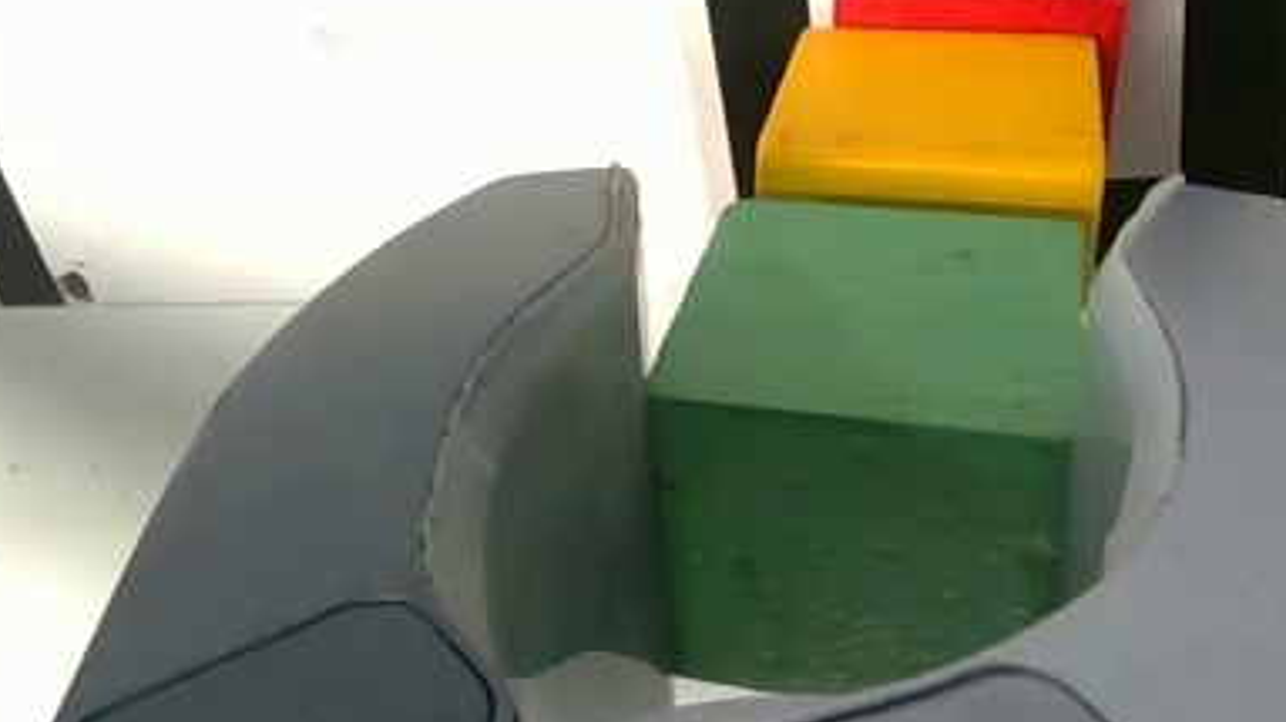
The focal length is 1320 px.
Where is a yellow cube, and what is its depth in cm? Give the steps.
Location: (891, 115)
Endpoints: (779, 90), (1103, 150)
Size in the image = sqrt((1103 - 779)^2 + (150 - 90)^2) = 330 px
True size ≈ 4.1 cm
Depth = focal length * true size / size in the image = 1320 * 4.1 / 330 = 16.4 cm
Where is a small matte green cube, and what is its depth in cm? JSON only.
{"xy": [867, 371], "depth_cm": 12.1}
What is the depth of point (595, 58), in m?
0.245
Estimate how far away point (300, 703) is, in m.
0.071
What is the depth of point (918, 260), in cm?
13.4
